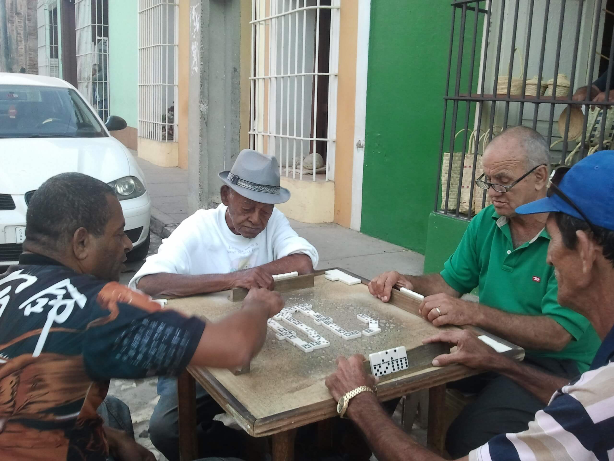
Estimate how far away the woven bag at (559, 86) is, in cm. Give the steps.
Endpoints: (546, 85), (569, 85)
Physical size ≈ 16.3 cm
Size in pixels = 569 − 546 = 23 px
Focal length ≈ 570 px
Distance = focal length × physical size ÷ size in pixels = 570 × 16.3 ÷ 23 = 404.0 cm
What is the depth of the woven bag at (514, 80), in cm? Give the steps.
Endpoints: (515, 47), (512, 95)
Physical size ≈ 36.3 cm
Size in pixels = √((515 − 512)² + (95 − 47)²) = 48 px
Distance = focal length × physical size ÷ size in pixels = 570 × 36.3 ÷ 48 = 431.1 cm
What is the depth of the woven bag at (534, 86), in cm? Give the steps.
Endpoints: (525, 86), (547, 86)
Physical size ≈ 16.3 cm
Size in pixels = 547 − 525 = 22 px
Distance = focal length × physical size ÷ size in pixels = 570 × 16.3 ÷ 22 = 422.3 cm
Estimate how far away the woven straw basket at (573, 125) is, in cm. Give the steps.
Endpoints: (570, 107), (570, 141)
Physical size ≈ 24.2 cm
Size in pixels = 141 − 107 = 34 px
Distance = focal length × physical size ÷ size in pixels = 570 × 24.2 ÷ 34 = 405.7 cm
